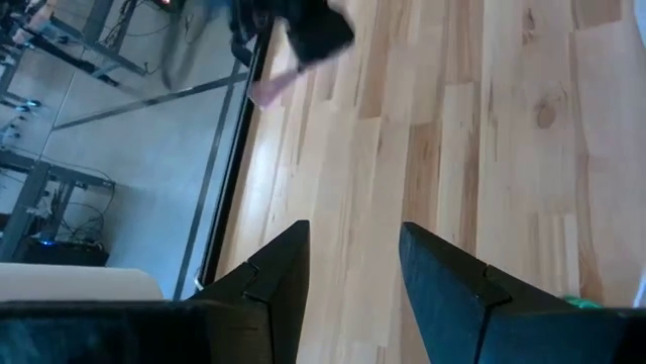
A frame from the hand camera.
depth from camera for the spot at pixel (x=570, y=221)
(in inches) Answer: 12.3 in.
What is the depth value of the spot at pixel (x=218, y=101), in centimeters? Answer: 233.9 cm.
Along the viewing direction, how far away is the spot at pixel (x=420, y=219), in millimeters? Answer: 394 mm.
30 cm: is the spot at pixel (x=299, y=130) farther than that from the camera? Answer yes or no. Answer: Yes.
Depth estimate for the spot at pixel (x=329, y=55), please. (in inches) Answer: 12.8 in.
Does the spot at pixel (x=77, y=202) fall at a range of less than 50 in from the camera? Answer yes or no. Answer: No.
